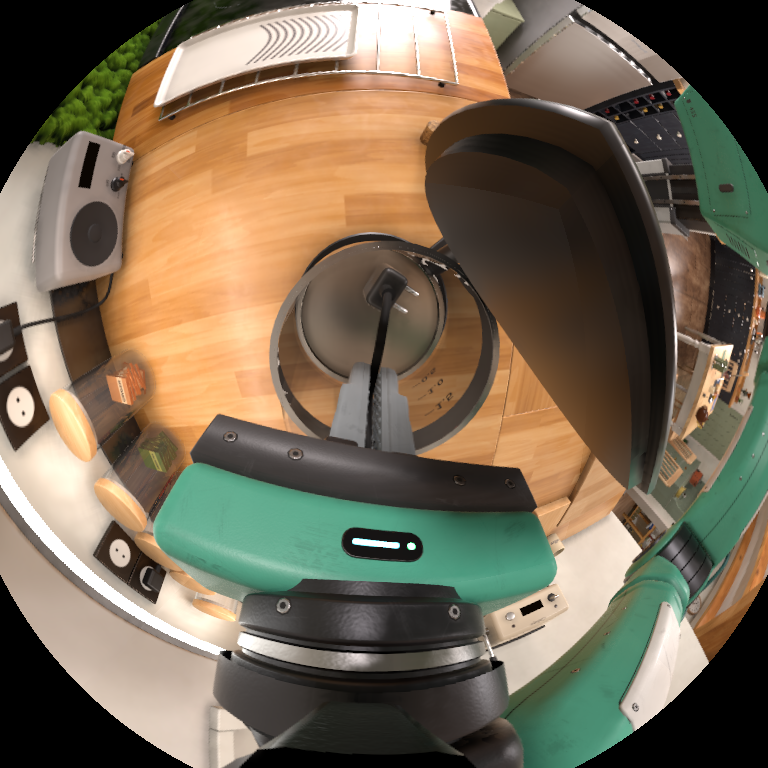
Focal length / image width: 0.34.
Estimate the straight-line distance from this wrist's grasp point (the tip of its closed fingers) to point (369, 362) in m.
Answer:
0.128

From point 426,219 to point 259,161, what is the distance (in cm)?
23.0

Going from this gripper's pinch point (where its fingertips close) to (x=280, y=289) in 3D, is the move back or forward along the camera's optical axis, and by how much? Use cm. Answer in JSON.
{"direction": "forward", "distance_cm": 12.5}

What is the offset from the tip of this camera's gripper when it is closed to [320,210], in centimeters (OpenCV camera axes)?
(-6.8, -20.4, 9.0)

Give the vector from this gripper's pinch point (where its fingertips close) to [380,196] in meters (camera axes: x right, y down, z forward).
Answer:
(0.003, -0.223, 0.090)

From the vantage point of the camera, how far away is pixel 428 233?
0.281 metres

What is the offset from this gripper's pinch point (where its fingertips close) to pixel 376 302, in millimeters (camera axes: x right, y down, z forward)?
(2, -61, 34)

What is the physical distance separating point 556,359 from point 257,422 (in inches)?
15.46

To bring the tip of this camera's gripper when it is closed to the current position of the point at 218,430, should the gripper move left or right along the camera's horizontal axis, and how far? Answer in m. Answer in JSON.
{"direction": "left", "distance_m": 0.042}

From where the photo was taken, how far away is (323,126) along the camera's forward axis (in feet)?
0.660

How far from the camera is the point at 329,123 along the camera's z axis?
20.0 cm

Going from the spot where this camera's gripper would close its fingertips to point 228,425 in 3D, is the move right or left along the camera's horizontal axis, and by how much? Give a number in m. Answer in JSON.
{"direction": "left", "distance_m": 0.040}

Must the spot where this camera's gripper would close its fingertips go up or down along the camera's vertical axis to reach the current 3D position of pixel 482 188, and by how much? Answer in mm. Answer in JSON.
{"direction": "up", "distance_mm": 30}

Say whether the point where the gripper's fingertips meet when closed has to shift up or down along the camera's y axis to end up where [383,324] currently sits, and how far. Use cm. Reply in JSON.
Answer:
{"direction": "up", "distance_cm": 3.3}

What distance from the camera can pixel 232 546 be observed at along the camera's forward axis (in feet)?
0.131

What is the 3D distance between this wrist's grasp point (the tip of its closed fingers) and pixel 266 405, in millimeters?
253

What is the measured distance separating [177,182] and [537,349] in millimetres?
446

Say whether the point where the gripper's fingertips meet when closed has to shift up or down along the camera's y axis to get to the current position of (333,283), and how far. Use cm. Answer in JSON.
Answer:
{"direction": "up", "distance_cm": 10.0}

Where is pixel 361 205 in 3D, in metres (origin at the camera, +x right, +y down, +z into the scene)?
(-0.027, -0.214, 0.258)

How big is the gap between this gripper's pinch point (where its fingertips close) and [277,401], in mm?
240
